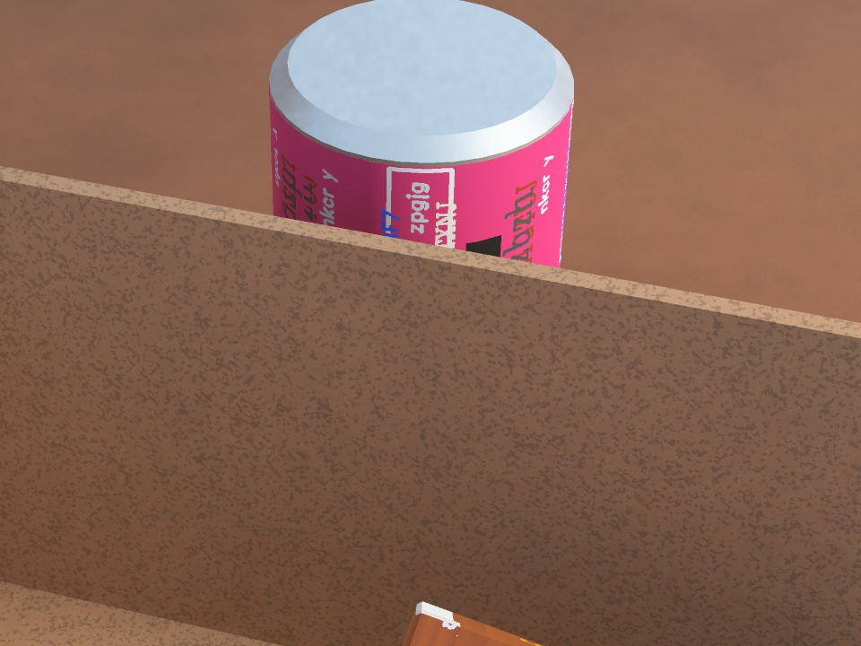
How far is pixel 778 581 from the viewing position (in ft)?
1.266

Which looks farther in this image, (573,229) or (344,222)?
(573,229)

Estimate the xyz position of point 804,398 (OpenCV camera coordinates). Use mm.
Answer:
(70, 14, 356)

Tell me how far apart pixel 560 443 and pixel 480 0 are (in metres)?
0.336

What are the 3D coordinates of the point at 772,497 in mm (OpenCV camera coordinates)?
(66, 34, 373)

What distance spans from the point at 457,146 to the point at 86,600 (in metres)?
0.145

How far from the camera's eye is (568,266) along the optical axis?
0.561 m

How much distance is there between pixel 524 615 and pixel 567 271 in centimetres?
9.0

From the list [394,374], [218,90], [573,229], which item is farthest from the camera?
[218,90]

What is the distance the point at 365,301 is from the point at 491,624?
0.087m

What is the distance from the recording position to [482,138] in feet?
1.287

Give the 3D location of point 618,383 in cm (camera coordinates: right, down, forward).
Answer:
(3.6, 1.2, 36.6)

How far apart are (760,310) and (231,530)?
0.440ft

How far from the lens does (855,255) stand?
56.9 centimetres

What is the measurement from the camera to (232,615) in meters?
0.438

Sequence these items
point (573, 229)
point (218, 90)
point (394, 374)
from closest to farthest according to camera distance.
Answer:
point (394, 374) → point (573, 229) → point (218, 90)

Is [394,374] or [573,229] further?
[573,229]

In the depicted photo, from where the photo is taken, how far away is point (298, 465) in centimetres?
40.3

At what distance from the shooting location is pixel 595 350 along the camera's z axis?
1.191 ft

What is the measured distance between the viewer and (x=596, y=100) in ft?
2.080

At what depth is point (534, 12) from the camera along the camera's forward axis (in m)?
0.680

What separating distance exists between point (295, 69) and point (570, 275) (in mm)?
88

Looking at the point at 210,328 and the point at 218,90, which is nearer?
the point at 210,328
